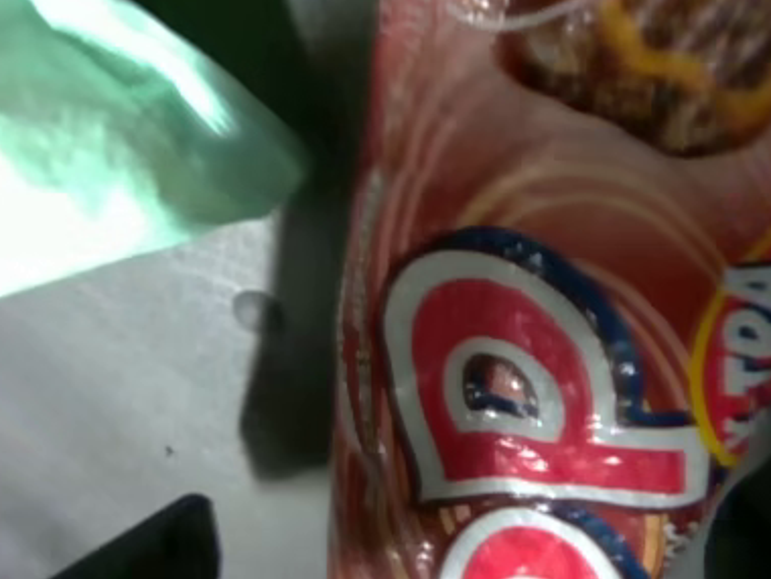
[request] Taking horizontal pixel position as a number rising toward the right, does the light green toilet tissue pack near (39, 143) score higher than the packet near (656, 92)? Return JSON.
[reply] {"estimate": "no"}
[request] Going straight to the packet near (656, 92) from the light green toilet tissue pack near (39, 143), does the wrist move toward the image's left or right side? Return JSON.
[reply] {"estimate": "right"}
